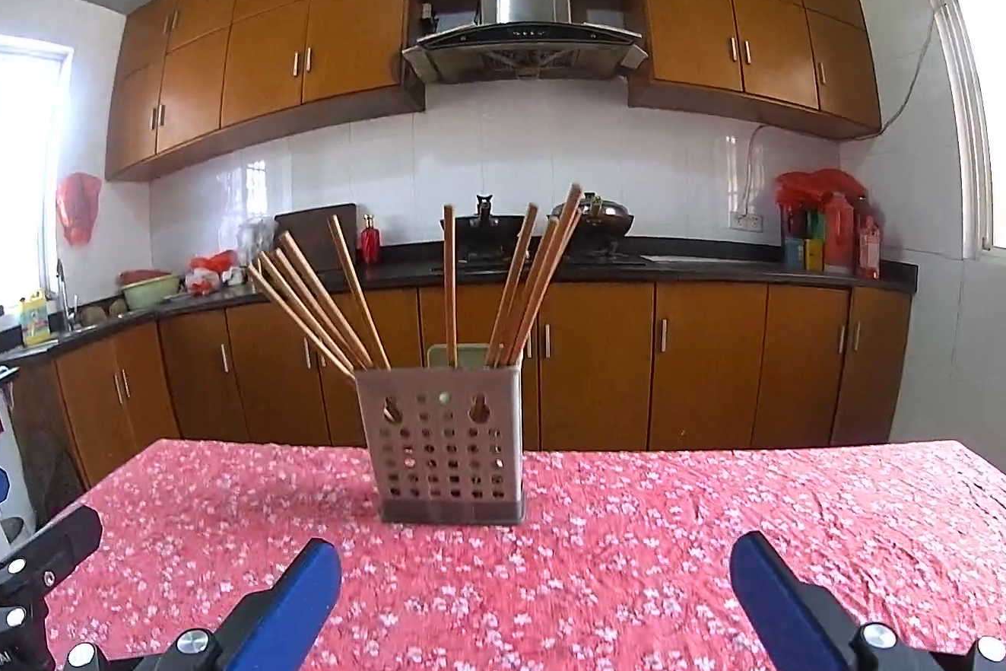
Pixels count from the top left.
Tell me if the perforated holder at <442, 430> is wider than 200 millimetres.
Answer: No.
